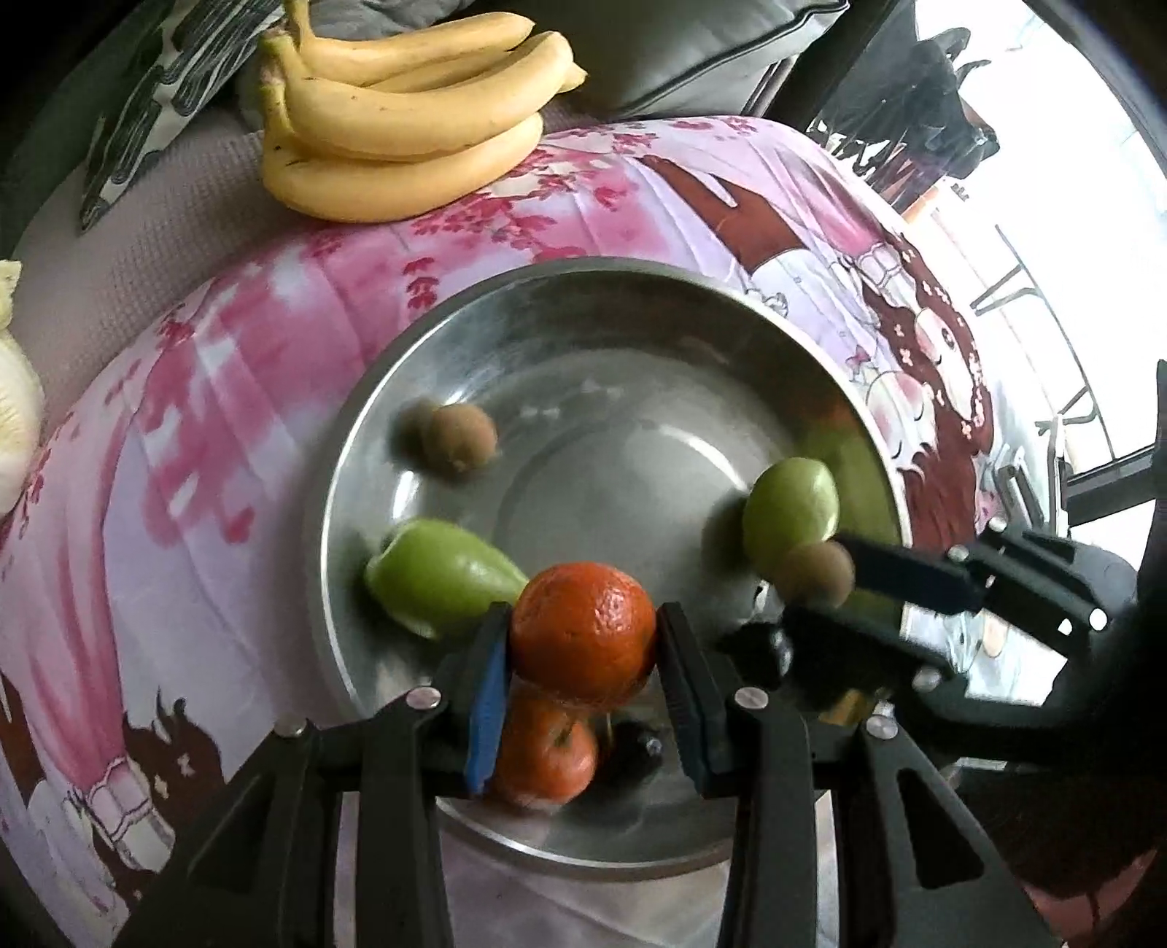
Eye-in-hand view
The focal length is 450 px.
open gripper how much for the orange fruit at [581, 620]? Give it in centimeters. Leave out the unit.
=> 3.6
Is the steel bowl nearer to the camera than the orange fruit at [581, 620], or the other way round?
=> orange fruit
The green fruit at [439, 577] — depth? Give it in centimeters. Leave out the unit.
=> 12.6
